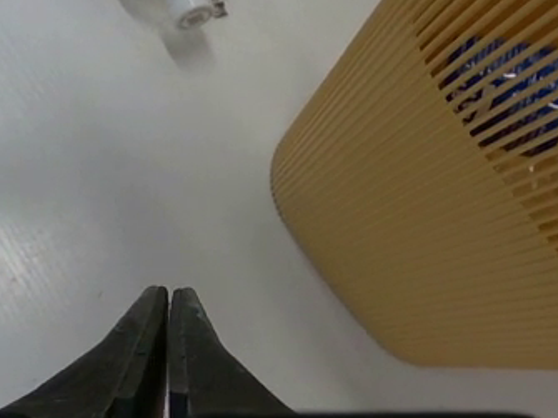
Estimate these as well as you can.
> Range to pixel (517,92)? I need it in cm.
22.8
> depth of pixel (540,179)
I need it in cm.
23.7
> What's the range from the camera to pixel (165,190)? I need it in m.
0.417
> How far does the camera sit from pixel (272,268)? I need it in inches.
16.9
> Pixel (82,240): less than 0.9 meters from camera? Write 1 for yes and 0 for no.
1
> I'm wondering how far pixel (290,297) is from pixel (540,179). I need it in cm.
21.8
